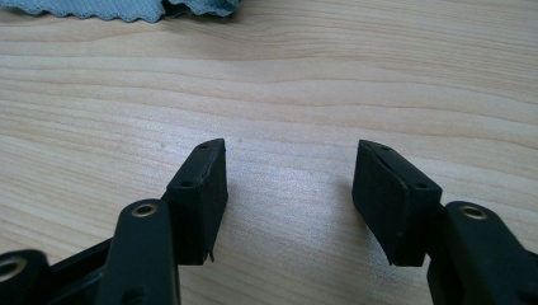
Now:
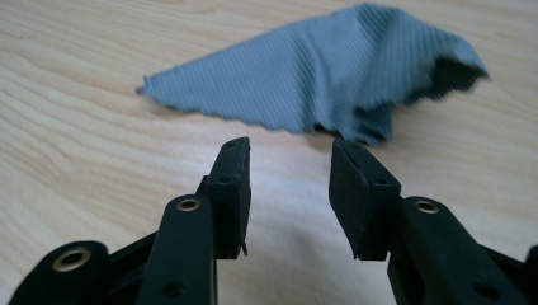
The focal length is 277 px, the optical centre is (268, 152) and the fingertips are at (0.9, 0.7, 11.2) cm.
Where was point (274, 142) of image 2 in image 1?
[131, 32]
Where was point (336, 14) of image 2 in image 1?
out of view
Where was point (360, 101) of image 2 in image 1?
out of view
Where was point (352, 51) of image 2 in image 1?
out of view
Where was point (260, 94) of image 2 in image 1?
out of view
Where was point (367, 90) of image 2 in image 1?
out of view
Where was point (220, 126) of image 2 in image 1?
[74, 24]
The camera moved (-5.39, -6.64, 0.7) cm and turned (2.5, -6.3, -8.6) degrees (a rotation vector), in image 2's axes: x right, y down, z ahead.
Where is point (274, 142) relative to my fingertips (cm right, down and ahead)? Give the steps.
In image 1: (131, 32)
Lens distortion: small
Without the rotation = (131, 32) rotated by (-2.5, 6.3, 8.6) degrees = (186, 35)
Disparity in y = 35 - 142 = -107 px
Pixels from centre = 35 - 152 = -117 px
Depth = (focal length * move down - pixels from centre * move ahead) / disparity = (277 * (-6.64) - (-117) * 0.7) / (-107) = (-1839.28 - (-81.9)) / (-107) = -1757.38 / (-107) = 16.4 cm
Right of the camera = (x - centre x) * depth / focal length = (274 - 268) * 16.4 / 277 = 0.4 cm
Down from the camera = (y - centre y) * depth / focal length = (142 - 152) * 16.4 / 277 = -0.6 cm
From the fingertips = (right, down, depth) - fingertips = (0.4, -0.6, 16.4) - (0.9, 0.7, 11.2) = (-0.5, -1.3, 5.2) cm
Between the fingers? no
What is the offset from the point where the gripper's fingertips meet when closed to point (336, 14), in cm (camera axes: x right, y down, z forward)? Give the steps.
In image 1: out of view, so can't triangulate
Depth: about 20.9 cm
Right of the camera = (x - centre x) * depth / focal length = (336 - 268) * 20.9 / 277 = 5.1 cm
Down from the camera = (y - centre y) * depth / focal length = (14 - 152) * 20.9 / 277 = -10.4 cm
From the fingertips = (right, down, depth) - fingertips = (5.1, -10.4, 20.9) - (0.9, 0.7, 11.2) = (4.2, -11.1, 9.7) cm
Between the fingers? no
